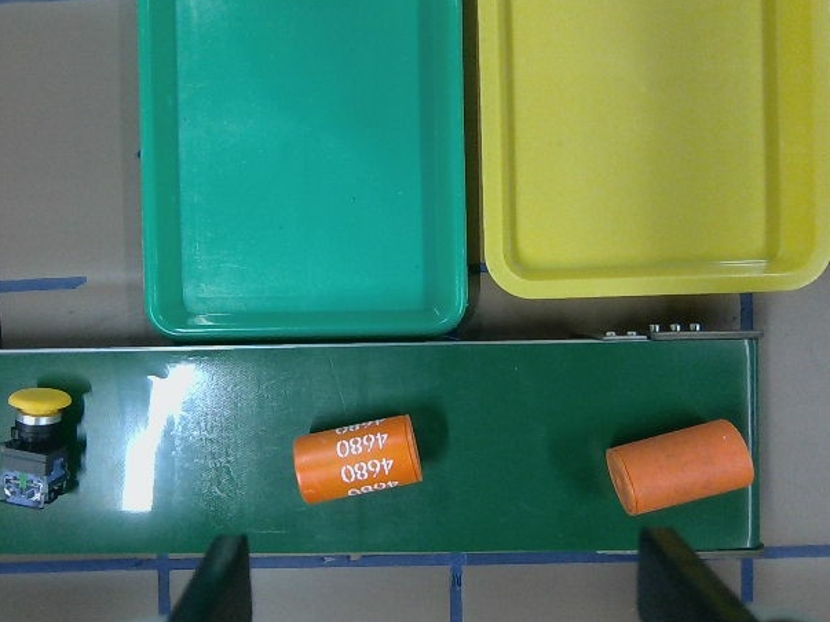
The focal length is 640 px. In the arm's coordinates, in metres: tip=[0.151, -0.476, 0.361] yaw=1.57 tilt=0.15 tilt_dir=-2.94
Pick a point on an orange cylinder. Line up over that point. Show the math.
Orange cylinder: at (669, 469)
Spot straight below the gripper: (424, 409)
Error right in the image ≈ 0.164 m
Error up in the image ≈ -0.043 m
Image right, in the arm's axes = (cos(yaw), sin(yaw)) = (cos(1.57), sin(1.57)) = (0.001, 1.000)
Image up, in the arm's axes = (-sin(yaw), cos(yaw)) = (-1.000, 0.001)
Move = error right × image right + error up × image up = 0.164 × (0.001, 1.000) + (-0.043) × (-1.000, 0.001) = (0.043, 0.164) m
Goal = tip + move = (0.151, -0.476) + (0.043, 0.164) = (0.194, -0.312) m
Length of the move = √(0.043² + 0.164²) = 0.170 m
Lined up before moving (within 0.02 m)? 0.170 ≥ 0.02, so no
